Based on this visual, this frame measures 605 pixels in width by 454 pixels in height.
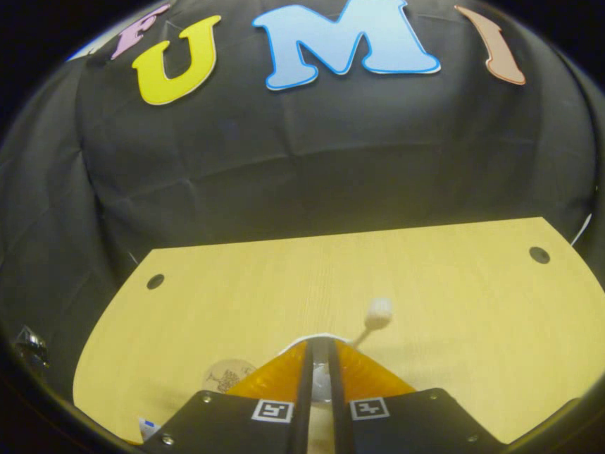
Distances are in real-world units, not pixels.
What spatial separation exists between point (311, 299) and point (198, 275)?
261 millimetres

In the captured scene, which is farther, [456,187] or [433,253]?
[456,187]

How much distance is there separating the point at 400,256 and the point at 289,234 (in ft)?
0.894

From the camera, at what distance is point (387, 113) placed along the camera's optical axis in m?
0.354

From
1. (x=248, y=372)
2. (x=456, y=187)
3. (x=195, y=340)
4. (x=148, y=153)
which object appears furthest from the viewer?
(x=148, y=153)

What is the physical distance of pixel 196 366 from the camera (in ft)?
0.789

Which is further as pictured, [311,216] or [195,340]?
[311,216]

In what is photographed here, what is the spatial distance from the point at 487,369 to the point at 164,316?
0.524m

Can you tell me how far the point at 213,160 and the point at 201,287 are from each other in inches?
12.70

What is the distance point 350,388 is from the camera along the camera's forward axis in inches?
3.04

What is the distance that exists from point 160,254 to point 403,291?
622 millimetres

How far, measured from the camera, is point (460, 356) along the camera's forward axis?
18.0 centimetres

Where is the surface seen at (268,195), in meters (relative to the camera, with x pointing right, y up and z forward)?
(-0.077, 0.081, 0.506)

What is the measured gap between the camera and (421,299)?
28.1 centimetres

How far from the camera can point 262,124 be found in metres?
0.423

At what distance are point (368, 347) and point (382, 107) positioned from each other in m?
0.447

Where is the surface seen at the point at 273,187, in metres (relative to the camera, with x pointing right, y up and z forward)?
(-0.065, 0.101, 0.492)

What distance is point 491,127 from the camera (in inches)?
12.33

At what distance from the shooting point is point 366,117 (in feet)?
1.212

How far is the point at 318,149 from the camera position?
427 mm

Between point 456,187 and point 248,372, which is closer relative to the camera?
point 248,372

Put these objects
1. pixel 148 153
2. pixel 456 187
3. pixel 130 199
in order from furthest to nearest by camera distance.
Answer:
1. pixel 130 199
2. pixel 148 153
3. pixel 456 187

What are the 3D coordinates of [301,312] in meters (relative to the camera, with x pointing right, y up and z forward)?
(-0.003, -0.143, 0.312)
